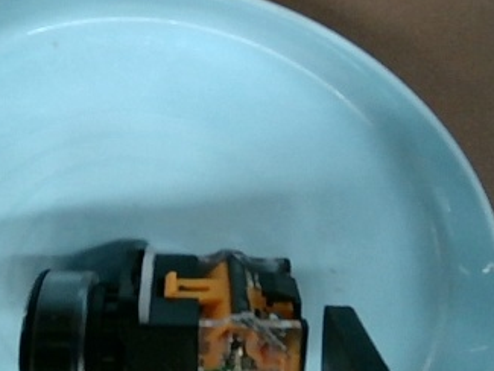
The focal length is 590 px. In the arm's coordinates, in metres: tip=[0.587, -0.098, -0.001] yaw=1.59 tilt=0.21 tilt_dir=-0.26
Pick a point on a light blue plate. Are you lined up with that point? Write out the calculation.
Light blue plate: at (151, 95)
Spot straight below the gripper: (148, 337)
Offset right in the picture: about 0.004 m
Offset up in the picture: about 0.071 m
Picture right, in the arm's axes = (cos(yaw), sin(yaw)) = (cos(1.59), sin(1.59)) = (-0.019, 1.000)
Picture up, in the arm's axes = (-sin(yaw), cos(yaw)) = (-1.000, -0.019)
Move = offset right * picture right + offset up * picture up = 0.004 * (-0.019, 1.000) + 0.071 * (-1.000, -0.019) = (-0.071, 0.003) m
Goal = tip + move = (0.587, -0.098) + (-0.071, 0.003) = (0.516, -0.095) m
Distance to move = sqrt((-0.071)^2 + 0.003^2) = 0.071 m
Lined up (within 0.02 m)? 0.071 >= 0.02, so no
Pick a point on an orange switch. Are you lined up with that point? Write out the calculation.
Orange switch: at (196, 351)
Spot straight below the gripper: (148, 337)
Offset right in the picture: about 0.015 m
Offset up in the picture: about 0.018 m (as if seen from straight overhead; perspective puts the point's pixel below the landing spot)
Picture right, in the arm's axes = (cos(yaw), sin(yaw)) = (cos(1.59), sin(1.59)) = (-0.019, 1.000)
Picture up, in the arm's axes = (-sin(yaw), cos(yaw)) = (-1.000, -0.019)
Move = offset right * picture right + offset up * picture up = 0.015 * (-0.019, 1.000) + 0.018 * (-1.000, -0.019) = (-0.018, 0.015) m
Goal = tip + move = (0.587, -0.098) + (-0.018, 0.015) = (0.569, -0.083) m
Distance to move = sqrt((-0.018)^2 + 0.015^2) = 0.023 m
Lined up (within 0.02 m)? 0.023 >= 0.02, so no
